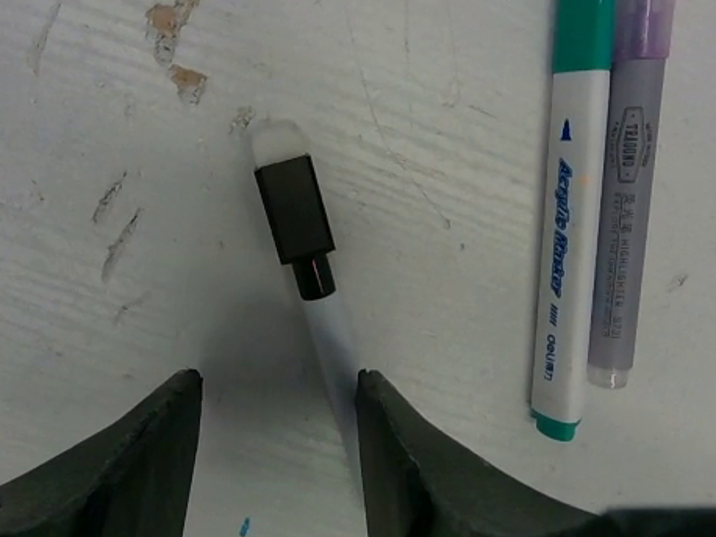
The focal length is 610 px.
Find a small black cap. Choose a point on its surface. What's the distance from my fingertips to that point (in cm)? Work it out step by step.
Where the fingertips would meet: at (285, 384), depth ≈ 14.8 cm
Small black cap: at (286, 183), depth ≈ 13.6 cm
Forward = object depth - fingertip depth = 13.6 - 14.8 = -1.2 cm
Right of the fingertips ≈ 0.1 cm
Down from the fingertips ≈ -4.7 cm
Distance = √(forward² + right² + down²) = √((-1.2)² + 0.1² + (-4.7)²) = 4.9 cm
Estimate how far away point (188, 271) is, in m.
0.15
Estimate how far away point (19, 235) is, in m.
0.14
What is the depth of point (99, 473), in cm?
8.7
